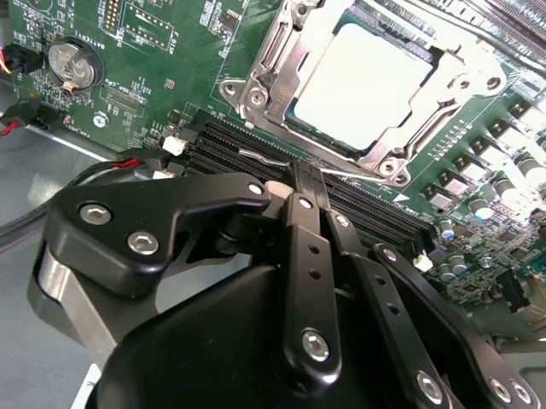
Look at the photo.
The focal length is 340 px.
The z-distance from the camera to the green circuit board near (171, 50) is 5.6 inches.
Measured point to point, the green circuit board near (171, 50) and pixel (79, 48) are 1.5 inches apart.
In camera coordinates, pixel (440, 304) has a depth of 4.1 inches.
